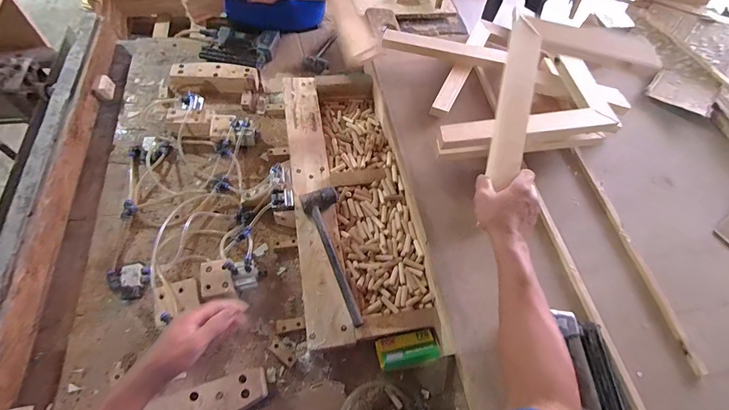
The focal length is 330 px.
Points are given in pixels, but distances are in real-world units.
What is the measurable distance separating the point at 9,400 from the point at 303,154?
2.410ft

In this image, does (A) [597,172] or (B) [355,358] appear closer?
(B) [355,358]

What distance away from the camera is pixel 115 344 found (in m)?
0.69

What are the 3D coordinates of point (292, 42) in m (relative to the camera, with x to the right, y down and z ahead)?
(-0.258, -0.584, 1.202)

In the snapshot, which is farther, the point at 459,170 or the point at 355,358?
the point at 459,170

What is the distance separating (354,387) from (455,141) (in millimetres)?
562

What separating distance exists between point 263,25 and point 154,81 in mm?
400

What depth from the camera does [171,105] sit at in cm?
98.1

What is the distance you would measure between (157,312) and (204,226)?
232mm

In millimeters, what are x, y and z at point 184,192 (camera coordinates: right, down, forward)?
(-466, -33, 868)

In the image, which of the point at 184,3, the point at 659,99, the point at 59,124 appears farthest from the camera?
the point at 184,3

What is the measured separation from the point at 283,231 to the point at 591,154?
33.97 inches

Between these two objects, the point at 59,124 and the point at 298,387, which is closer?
the point at 298,387

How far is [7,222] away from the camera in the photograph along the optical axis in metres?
0.68

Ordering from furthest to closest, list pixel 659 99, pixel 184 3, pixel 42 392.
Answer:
pixel 184 3, pixel 659 99, pixel 42 392

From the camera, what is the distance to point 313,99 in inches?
39.53

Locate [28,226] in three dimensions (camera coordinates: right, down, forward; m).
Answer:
(-0.689, 0.044, 0.687)

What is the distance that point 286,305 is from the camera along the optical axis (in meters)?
0.76

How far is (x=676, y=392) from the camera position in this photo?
25.55 inches

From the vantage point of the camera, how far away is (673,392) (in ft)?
2.14

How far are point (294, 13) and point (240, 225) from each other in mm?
793

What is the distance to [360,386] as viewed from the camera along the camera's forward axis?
69.1cm

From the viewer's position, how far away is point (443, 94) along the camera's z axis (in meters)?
0.93
